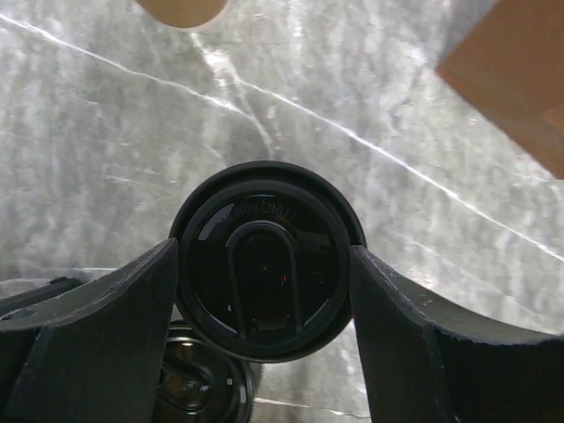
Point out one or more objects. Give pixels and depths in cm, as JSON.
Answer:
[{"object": "takeout coffee", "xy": [262, 259], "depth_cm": 14.7}]

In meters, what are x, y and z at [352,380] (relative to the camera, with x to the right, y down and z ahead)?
(0.049, 0.117, 0.250)

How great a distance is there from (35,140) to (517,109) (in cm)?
32.0

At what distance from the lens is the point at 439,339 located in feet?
0.22

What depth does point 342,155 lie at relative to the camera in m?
0.25

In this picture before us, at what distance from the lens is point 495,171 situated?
242mm

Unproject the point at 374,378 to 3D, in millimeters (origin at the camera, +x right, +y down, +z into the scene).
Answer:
(28, 51, 111)

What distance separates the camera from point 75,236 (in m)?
0.26

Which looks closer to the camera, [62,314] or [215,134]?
[62,314]

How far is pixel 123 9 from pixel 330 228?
0.23 metres

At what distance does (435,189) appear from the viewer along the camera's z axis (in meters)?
0.24

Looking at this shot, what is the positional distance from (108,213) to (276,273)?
0.544ft

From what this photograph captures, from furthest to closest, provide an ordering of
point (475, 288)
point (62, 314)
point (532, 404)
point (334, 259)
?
point (475, 288), point (334, 259), point (62, 314), point (532, 404)

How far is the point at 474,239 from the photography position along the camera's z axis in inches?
9.60

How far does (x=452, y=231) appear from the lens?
24.5cm

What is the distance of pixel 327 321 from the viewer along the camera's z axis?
14.6 centimetres

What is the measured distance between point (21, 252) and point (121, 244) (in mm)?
76
